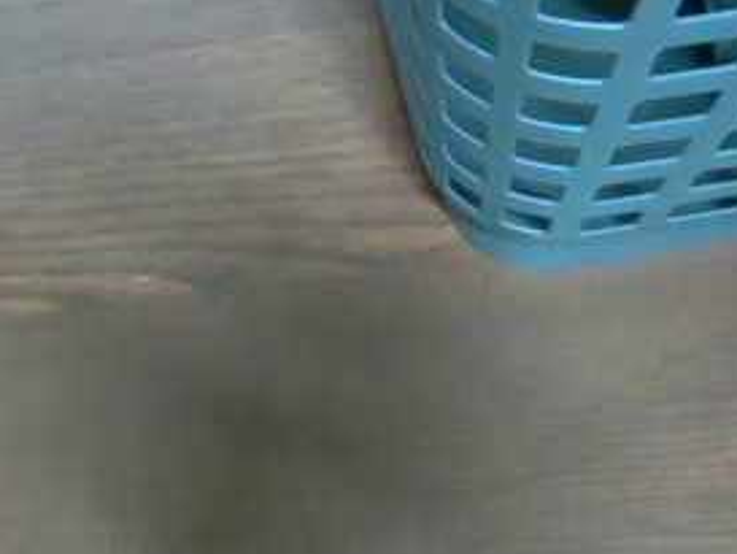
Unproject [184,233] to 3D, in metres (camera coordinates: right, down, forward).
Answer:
(-0.084, -0.020, 0.393)

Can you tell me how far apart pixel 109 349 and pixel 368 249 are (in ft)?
0.394

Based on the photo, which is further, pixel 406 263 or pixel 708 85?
pixel 406 263

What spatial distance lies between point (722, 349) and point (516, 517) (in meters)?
0.106

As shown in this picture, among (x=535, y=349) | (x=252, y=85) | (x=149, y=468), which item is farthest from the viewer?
(x=252, y=85)

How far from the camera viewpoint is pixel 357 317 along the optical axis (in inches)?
14.68

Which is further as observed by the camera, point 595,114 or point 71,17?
point 71,17

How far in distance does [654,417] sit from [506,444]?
0.184 feet

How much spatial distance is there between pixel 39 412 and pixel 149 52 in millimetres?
198

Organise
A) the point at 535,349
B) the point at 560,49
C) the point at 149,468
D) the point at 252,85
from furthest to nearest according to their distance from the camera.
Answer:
the point at 252,85 → the point at 535,349 → the point at 149,468 → the point at 560,49

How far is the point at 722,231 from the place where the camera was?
380 millimetres

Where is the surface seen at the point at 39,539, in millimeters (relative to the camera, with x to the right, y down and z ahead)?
(-129, 103, 323)

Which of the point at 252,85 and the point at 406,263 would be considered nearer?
the point at 406,263

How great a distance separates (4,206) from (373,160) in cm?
17.5

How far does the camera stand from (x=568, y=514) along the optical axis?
1.098 ft

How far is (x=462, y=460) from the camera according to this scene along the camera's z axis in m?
0.343

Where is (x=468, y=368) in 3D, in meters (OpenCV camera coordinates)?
(0.038, 0.037, 0.362)

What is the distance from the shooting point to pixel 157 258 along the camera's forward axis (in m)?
0.386

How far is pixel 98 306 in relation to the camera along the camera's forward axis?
1.226ft

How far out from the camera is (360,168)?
41.0 cm

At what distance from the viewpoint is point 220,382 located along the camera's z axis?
0.357 meters

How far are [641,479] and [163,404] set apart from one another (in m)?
0.184

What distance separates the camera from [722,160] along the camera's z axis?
1.026ft
